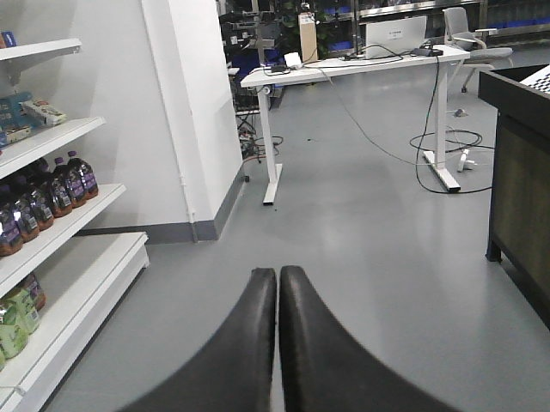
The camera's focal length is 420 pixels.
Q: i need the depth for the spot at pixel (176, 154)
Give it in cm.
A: The camera is 193.7 cm from the spot at pixel (176, 154).
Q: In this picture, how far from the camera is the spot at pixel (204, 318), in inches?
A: That's 67.8 in.
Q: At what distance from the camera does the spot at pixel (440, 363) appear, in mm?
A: It's about 1397 mm away.
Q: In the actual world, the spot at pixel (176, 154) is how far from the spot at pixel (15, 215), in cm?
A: Roughly 70.3 cm in a straight line.
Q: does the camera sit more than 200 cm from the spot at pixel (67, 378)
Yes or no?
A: No
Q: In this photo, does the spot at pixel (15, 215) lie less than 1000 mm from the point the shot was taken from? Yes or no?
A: No
